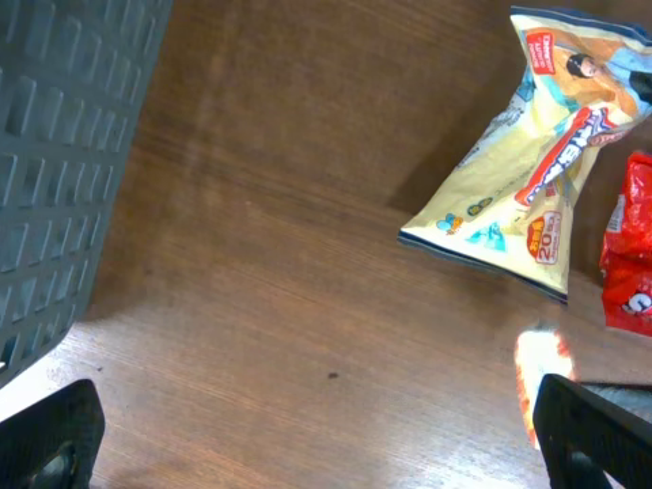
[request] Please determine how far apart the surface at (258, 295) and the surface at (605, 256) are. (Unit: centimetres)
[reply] Roughly 28.4 cm in a straight line.
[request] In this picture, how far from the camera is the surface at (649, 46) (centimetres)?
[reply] 28.4 cm from the camera.
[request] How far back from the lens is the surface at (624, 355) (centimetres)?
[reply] 36.8 cm from the camera.
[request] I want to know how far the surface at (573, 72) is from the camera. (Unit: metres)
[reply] About 0.273 m.
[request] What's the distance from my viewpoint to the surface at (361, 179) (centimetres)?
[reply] 36.2 cm.
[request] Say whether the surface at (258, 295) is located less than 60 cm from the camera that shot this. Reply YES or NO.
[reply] YES.
